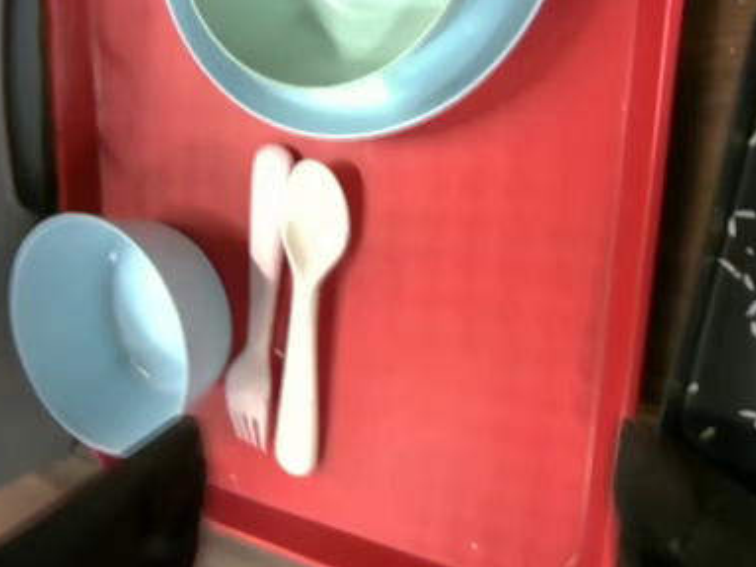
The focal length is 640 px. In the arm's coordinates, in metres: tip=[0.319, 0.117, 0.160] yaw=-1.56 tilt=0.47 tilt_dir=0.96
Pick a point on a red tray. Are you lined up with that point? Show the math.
Red tray: at (486, 301)
Going straight down, the gripper lands at: (575, 239)
Error right in the image: about -0.034 m
Error up in the image: about -0.030 m
Image right, in the arm's axes = (cos(yaw), sin(yaw)) = (cos(-1.56), sin(-1.56)) = (0.011, -1.000)
Image up, in the arm's axes = (-sin(yaw), cos(yaw)) = (1.000, 0.011)
Move = error right * image right + error up * image up = -0.034 * (0.011, -1.000) + (-0.030) * (1.000, 0.011) = (-0.030, 0.034) m
New position = tip + move = (0.319, 0.117) + (-0.030, 0.034) = (0.289, 0.151) m
Distance to move = sqrt((-0.030)^2 + 0.034^2) = 0.045 m
Lined up (within 0.02 m)? 0.045 >= 0.02, so no
